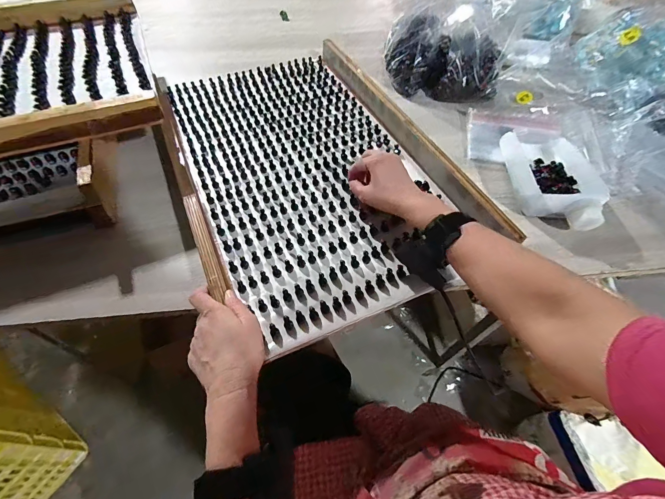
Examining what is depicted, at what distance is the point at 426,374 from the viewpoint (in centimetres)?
107.4

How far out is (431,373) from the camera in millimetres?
1070

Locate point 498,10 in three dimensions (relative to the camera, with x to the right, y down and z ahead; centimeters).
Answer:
(29.6, -42.9, 62.5)

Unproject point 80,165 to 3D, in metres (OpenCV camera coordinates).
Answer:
(-0.337, -0.112, 0.429)

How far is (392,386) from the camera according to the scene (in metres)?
1.075

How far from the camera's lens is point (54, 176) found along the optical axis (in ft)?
1.484

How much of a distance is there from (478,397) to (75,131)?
3.818ft

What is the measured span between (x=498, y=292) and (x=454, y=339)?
85.2cm

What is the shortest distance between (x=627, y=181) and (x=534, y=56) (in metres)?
0.325

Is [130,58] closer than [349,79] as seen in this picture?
Yes

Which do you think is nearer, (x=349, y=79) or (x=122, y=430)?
(x=349, y=79)

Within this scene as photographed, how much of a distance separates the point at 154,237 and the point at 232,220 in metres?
0.119

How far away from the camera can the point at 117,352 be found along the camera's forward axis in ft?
3.046

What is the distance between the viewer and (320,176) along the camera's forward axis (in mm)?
547

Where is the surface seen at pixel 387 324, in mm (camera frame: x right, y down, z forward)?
(184, 256, 1169)

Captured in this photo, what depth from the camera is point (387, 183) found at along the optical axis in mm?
453

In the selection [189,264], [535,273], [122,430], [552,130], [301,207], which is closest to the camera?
[535,273]

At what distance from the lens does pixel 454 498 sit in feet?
1.129

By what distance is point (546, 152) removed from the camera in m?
0.630

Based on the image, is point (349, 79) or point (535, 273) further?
point (349, 79)

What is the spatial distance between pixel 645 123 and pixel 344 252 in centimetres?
59.2

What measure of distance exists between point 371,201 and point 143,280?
32.9 cm

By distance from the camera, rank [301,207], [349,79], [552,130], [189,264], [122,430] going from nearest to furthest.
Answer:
[189,264]
[301,207]
[552,130]
[349,79]
[122,430]
